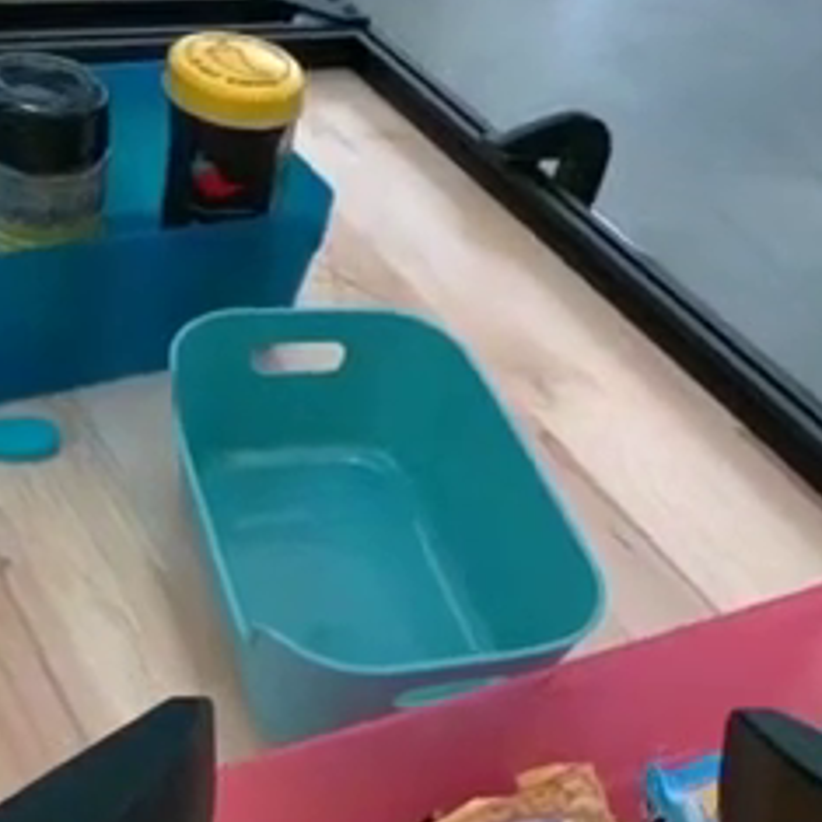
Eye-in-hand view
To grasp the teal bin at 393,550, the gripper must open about 11.3 cm.
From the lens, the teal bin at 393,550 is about 40.2 cm away.
